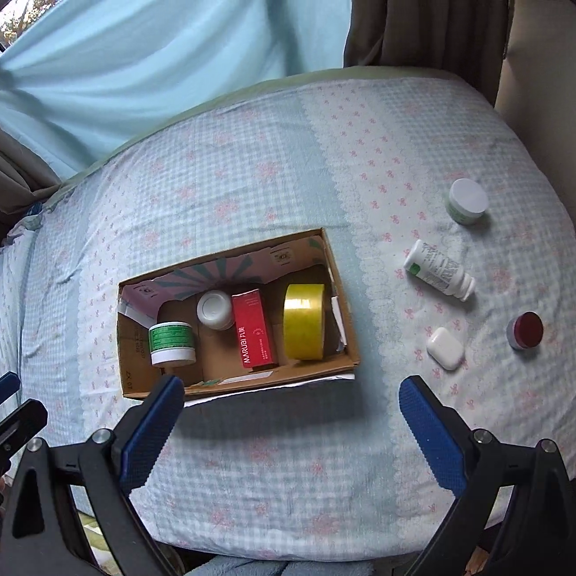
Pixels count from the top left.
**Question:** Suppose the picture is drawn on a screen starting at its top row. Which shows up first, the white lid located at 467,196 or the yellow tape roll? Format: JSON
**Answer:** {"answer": "the white lid"}

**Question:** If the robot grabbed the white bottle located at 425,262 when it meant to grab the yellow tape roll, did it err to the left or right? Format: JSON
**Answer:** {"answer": "right"}

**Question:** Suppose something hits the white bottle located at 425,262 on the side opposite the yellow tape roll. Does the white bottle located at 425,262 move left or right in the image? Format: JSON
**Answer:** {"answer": "left"}

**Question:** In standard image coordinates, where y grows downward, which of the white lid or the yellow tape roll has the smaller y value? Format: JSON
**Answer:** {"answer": "the white lid"}

